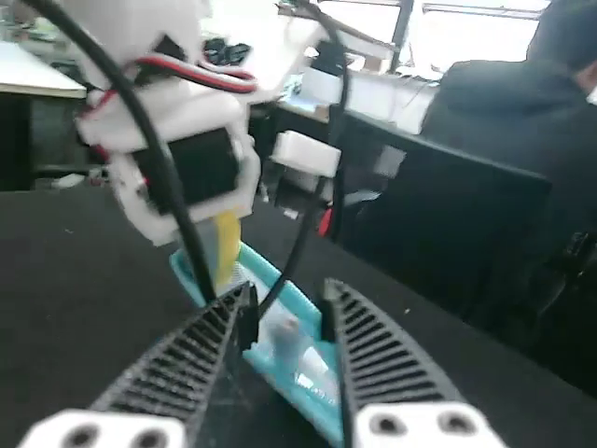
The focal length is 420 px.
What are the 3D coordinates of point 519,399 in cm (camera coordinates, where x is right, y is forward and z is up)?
(19.1, 38.0, -15.7)

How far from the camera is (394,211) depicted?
31.61 inches

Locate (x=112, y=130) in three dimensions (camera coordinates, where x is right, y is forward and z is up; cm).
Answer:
(-6.3, 13.6, 3.0)

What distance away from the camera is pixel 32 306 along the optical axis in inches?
13.63

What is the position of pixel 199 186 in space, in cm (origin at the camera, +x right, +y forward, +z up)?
(-3.9, 15.1, 1.4)

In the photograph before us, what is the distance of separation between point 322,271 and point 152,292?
193 millimetres

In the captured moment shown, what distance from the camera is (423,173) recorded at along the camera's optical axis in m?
0.742

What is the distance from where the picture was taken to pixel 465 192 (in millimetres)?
708

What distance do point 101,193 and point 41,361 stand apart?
304 millimetres

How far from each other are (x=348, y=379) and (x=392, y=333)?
19 millimetres

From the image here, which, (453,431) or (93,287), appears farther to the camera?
(93,287)

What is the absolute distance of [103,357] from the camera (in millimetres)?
317

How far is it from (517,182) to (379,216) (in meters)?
0.260

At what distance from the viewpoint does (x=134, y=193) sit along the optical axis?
143 mm

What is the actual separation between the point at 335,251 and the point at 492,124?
16.45 inches

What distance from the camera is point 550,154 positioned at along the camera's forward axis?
680 millimetres

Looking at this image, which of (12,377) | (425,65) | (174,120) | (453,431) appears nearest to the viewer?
(453,431)

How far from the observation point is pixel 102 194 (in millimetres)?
560

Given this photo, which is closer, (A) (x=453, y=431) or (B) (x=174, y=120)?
(A) (x=453, y=431)

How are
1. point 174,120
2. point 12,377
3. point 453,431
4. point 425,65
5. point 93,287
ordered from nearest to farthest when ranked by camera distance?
point 453,431 → point 174,120 → point 12,377 → point 93,287 → point 425,65

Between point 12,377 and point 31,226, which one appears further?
point 31,226

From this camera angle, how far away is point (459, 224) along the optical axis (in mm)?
731
